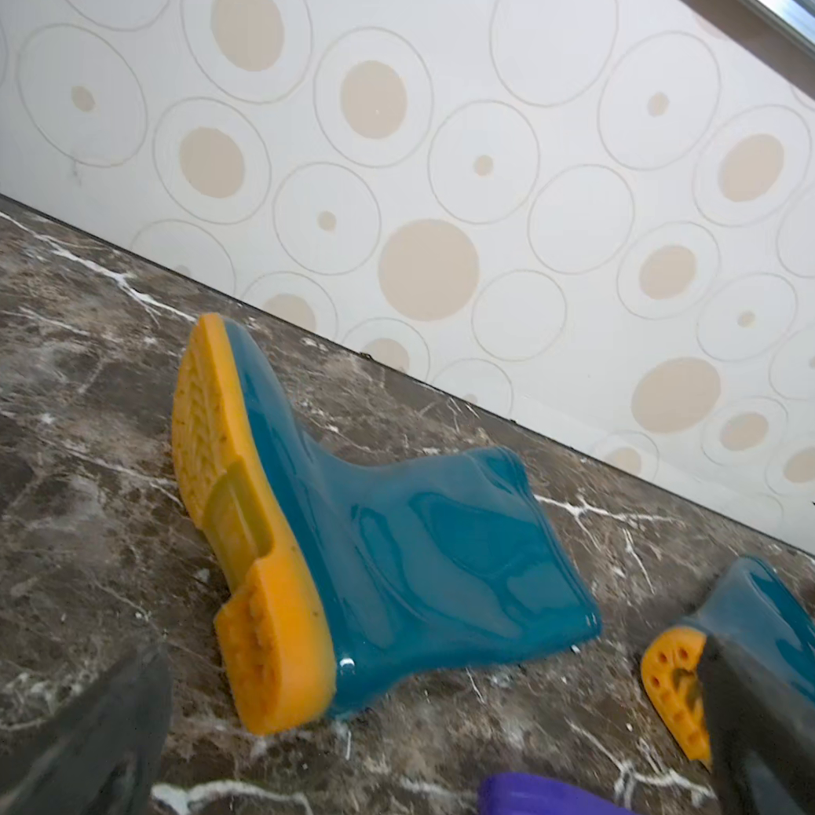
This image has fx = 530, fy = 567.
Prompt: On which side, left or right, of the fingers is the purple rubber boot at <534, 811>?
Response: The answer is right.

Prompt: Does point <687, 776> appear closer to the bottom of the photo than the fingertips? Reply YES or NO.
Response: YES.

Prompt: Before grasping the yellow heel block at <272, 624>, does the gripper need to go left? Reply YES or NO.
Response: YES

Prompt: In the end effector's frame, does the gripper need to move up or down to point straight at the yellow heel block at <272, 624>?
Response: It's down in the gripper's frame.

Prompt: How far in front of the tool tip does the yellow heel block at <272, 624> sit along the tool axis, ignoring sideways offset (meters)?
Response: 0.105 m forward.

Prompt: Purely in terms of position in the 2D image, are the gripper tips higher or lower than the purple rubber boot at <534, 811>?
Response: The gripper tips are higher in the 2D image.

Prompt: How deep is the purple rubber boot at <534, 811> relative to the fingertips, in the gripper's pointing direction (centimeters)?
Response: Something like 7.7 cm.

